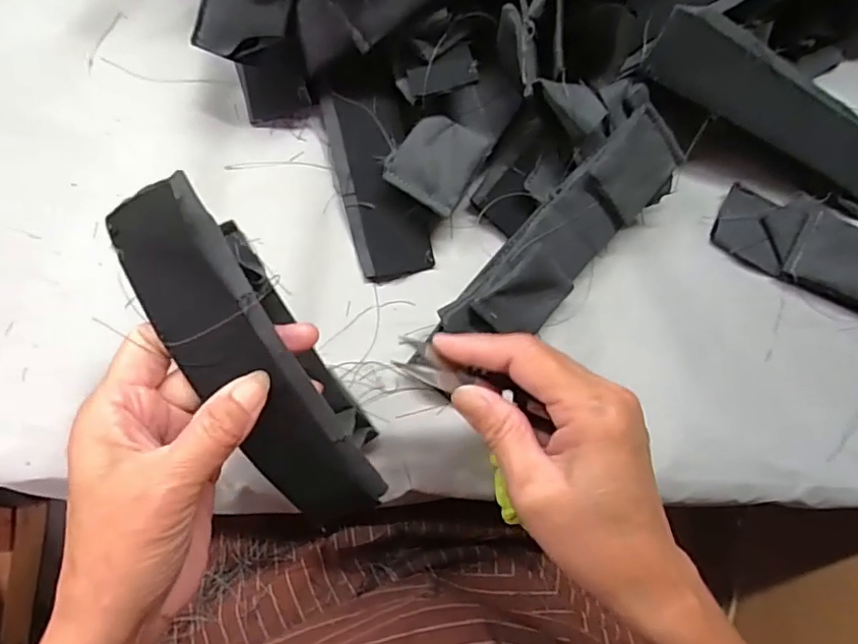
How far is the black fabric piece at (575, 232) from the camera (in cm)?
33.2
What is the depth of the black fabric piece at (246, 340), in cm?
25.5
